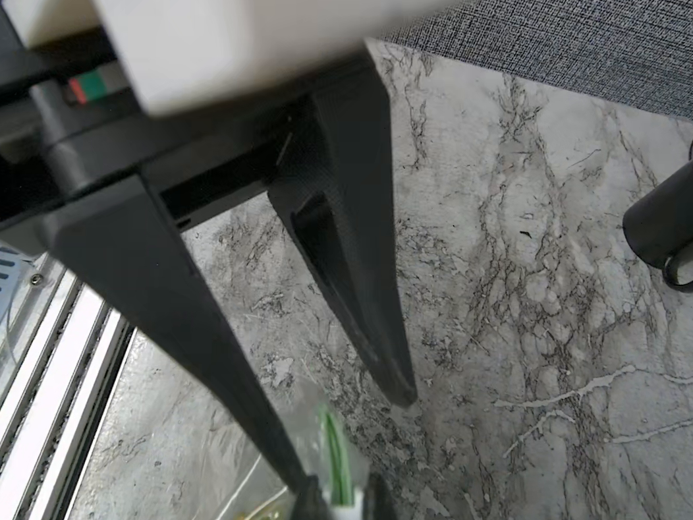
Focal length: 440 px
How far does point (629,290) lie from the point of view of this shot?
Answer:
19.2 inches
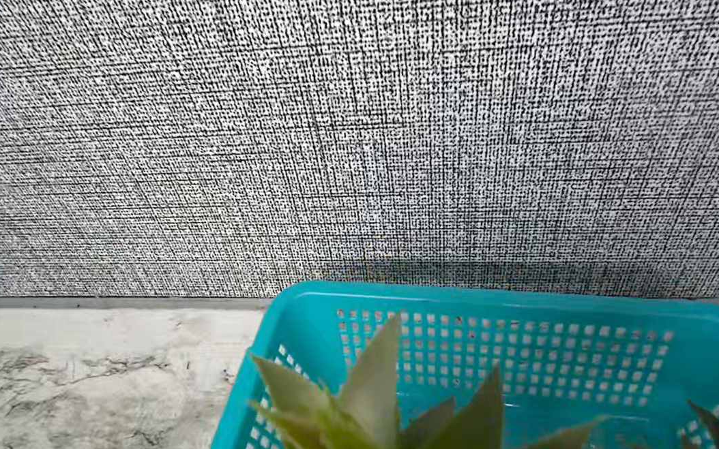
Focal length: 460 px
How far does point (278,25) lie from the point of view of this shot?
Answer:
13.8 inches
